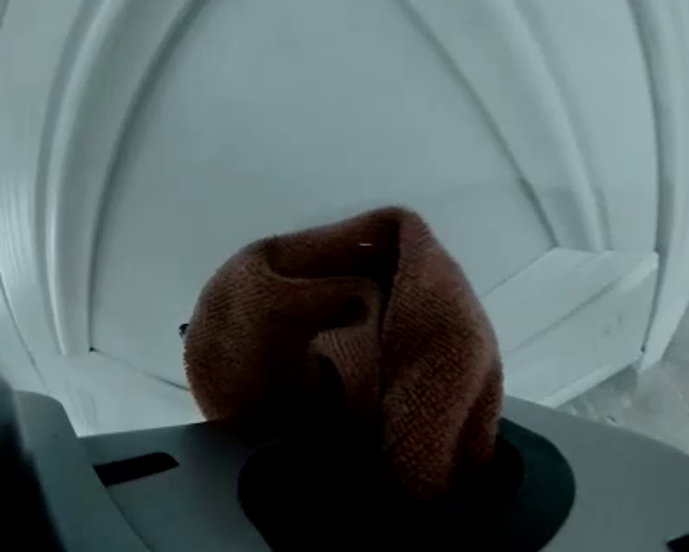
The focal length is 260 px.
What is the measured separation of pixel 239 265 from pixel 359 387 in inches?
1.90

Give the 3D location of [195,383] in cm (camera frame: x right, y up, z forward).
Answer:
(-4.8, -3.4, 7.9)

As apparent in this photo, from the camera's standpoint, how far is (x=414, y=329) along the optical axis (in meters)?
0.065

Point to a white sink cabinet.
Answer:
(314, 107)

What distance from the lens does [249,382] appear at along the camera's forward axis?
0.078 m

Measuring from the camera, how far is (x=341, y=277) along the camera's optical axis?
0.078m

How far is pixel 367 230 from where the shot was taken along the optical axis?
0.240 ft

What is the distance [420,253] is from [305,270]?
3.4 centimetres

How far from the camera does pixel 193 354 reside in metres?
0.080

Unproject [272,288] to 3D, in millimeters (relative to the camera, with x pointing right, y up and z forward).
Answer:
(-21, -4, 77)

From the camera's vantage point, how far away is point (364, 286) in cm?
7.6

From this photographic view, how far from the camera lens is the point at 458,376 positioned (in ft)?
0.196

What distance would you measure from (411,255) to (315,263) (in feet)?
0.092

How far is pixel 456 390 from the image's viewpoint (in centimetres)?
5.9

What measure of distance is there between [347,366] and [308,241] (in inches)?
1.43
